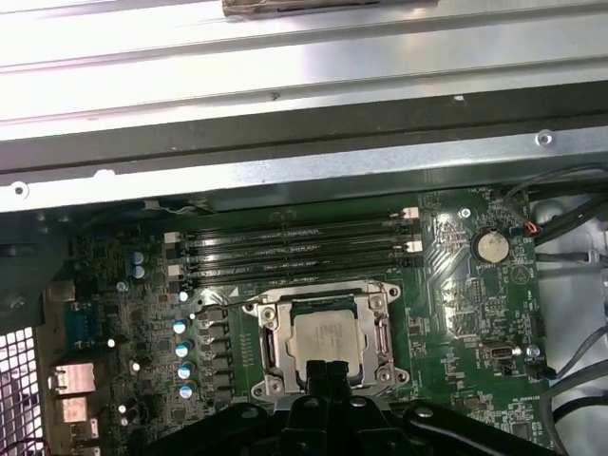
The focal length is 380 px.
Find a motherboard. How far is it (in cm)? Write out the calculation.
Position in the image: (199, 313)
Edges: (66, 331), (540, 316)
Size in the image = sqrt((540 - 66)^2 + (331 - 316)^2) = 474 px
Physical size: about 30.4 cm
Depth = focal length * physical size / size in the image = 380 * 30.4 / 474 = 24.4 cm
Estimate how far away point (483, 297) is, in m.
0.24
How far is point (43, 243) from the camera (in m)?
0.18
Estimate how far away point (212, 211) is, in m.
0.25
